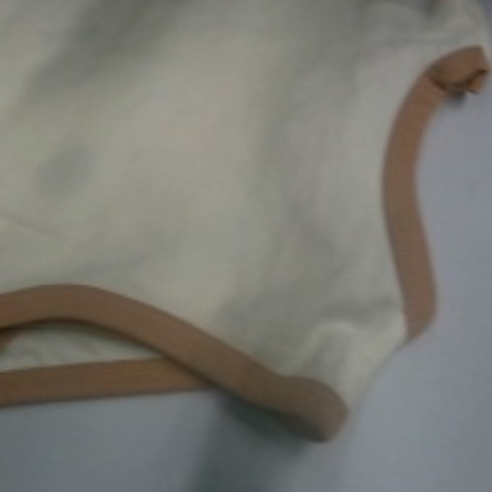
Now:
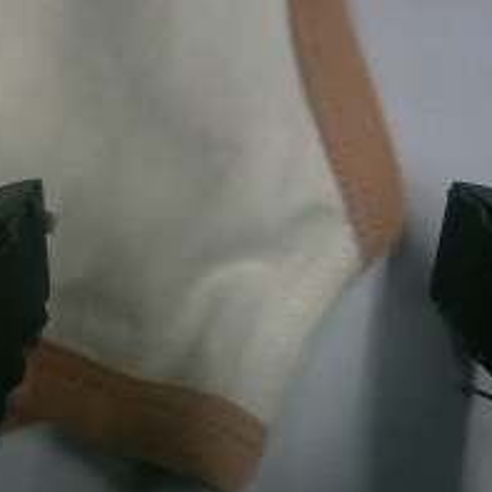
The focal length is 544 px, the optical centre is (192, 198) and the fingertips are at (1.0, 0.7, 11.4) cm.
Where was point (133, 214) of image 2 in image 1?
[284, 280]
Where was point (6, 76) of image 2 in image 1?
[214, 189]
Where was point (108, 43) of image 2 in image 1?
[279, 185]
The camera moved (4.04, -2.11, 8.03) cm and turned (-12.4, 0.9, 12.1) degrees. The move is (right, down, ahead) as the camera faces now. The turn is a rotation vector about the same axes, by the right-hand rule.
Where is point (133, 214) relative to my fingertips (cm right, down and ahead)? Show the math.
Match in image 1: (284, 280)
Lens distortion: small
Corrected for the turn = (284, 280) rotated by (12.4, -0.9, -12.1) degrees = (277, 142)
Shift in x = 277 − 133 = 144 px
Pixels from centre = 277 − 192 = 85 px
Depth = (focal length × move right − pixels from centre × move ahead) / shift = (544 × 4.04 − 85 × 8.03) / 144 = (2197.76 − 682.55) / 144 = 1515.21 / 144 = 10.5 cm
Right of the camera = (x − centre x) × depth / focal length = (133 − 192) × 10.5 / 544 = -1.1 cm
Down from the camera = (y − centre y) × depth / focal length = (214 − 198) × 10.5 / 544 = 0.3 cm
From the fingertips = (right, down, depth) − fingertips = (-1.1, 0.3, 10.5) − (1.0, 0.7, 11.4) = (-2.1, -0.4, -0.9) cm
Is that point where the fingertips would close? maybe
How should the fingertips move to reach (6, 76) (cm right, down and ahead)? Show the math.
Match in image 1: (214, 189)
Lens distortion: small
Corrected for the turn = (214, 189) rotated by (12.4, -0.9, -12.1) degrees = (191, 66)
Shift in x = 191 − 6 = 185 px
Pixels from centre = 191 − 192 = -1 px
Depth = (focal length × move right − pixels from centre × move ahead) / shift = (544 × 4.04 − (-1) × 8.03) / 185 = (2197.76 − (-8.03)) / 185 = 2205.79 / 185 = 11.9 cm
Right of the camera = (x − centre x) × depth / focal length = (6 − 192) × 11.9 / 544 = -4.1 cm
Down from the camera = (y − centre y) × depth / focal length = (76 − 198) × 11.9 / 544 = -2.7 cm
From the fingertips = (right, down, depth) − fingertips = (-4.1, -2.7, 11.9) − (1.0, 0.7, 11.4) = (-5.1, -3.4, 0.5) cm
Is that point where the fingertips would close? no
